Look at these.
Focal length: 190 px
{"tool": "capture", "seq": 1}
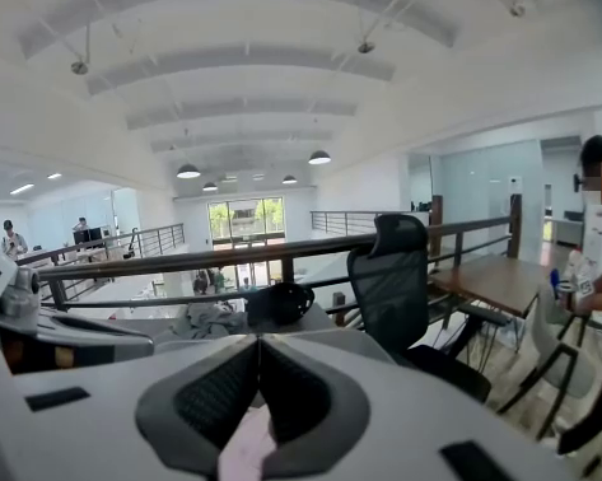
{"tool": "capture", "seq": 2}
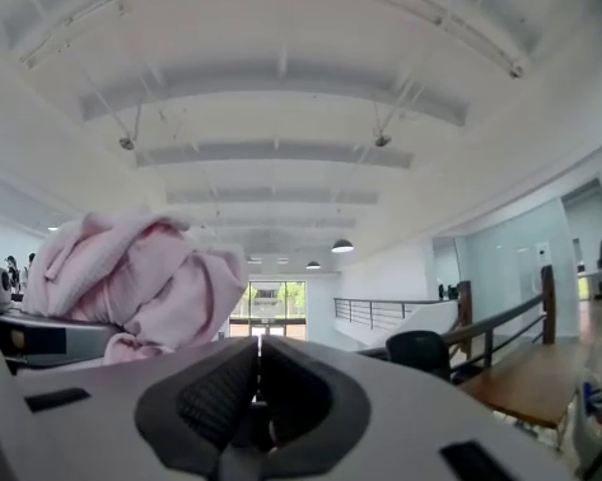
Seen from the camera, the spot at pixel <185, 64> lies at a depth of 142cm.
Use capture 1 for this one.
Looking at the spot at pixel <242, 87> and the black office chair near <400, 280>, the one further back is the spot at pixel <242, 87>.
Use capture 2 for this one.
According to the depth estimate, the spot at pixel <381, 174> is 399cm from the camera.
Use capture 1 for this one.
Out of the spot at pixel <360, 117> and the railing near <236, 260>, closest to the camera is the railing near <236, 260>.
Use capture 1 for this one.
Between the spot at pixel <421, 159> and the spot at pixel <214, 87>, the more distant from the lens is the spot at pixel <421, 159>.
